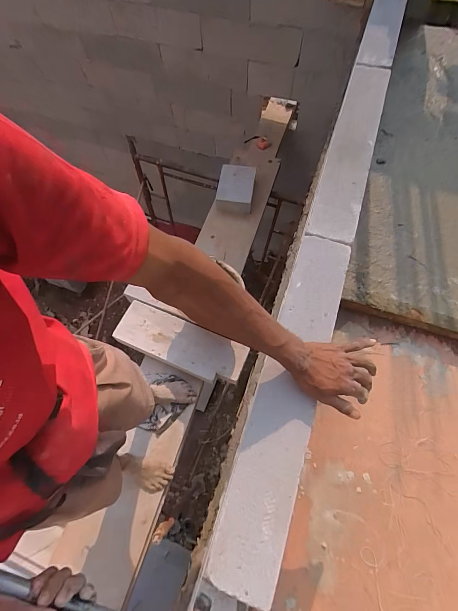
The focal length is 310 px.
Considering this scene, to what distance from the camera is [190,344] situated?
141.6 cm

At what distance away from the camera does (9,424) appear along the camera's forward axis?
0.287 m

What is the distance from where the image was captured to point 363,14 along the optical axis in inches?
68.65

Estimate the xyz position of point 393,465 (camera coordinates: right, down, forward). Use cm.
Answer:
(38.5, 37.1, 77.8)

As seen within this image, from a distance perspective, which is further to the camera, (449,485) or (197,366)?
(197,366)

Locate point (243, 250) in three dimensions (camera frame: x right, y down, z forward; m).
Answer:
(0.083, -0.325, 1.792)

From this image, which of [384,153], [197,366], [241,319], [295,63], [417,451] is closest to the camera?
[241,319]

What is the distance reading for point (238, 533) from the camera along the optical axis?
477 mm

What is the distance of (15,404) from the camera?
0.936 feet

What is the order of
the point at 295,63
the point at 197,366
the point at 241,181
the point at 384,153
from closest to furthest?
1. the point at 384,153
2. the point at 197,366
3. the point at 241,181
4. the point at 295,63

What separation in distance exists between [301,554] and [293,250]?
739 mm

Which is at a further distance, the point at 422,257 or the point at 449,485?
the point at 422,257

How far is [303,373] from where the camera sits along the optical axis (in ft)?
1.658

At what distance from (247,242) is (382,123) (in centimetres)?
85.9

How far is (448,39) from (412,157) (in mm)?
876

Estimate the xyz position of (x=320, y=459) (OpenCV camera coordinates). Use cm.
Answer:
(21.7, 36.3, 78.7)

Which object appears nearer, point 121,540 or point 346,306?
point 346,306

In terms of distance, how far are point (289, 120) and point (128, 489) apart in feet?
8.507

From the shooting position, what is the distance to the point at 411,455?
78.5 cm

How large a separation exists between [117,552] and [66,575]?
92.1cm

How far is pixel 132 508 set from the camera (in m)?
1.248

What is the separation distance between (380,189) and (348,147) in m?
0.318

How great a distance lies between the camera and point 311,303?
604 millimetres
